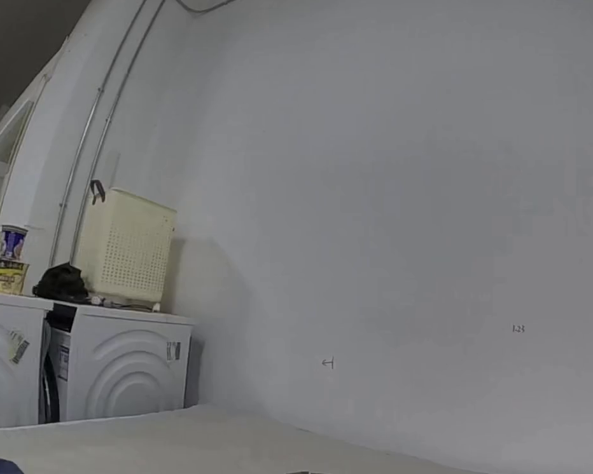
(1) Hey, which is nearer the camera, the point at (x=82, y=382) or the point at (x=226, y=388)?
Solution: The point at (x=82, y=382).
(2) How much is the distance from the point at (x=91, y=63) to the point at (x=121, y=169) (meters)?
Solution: About 0.74 m.
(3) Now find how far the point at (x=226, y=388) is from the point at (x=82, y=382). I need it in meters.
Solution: About 0.65 m.
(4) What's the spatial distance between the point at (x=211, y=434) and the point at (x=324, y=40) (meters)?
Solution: About 1.90 m.
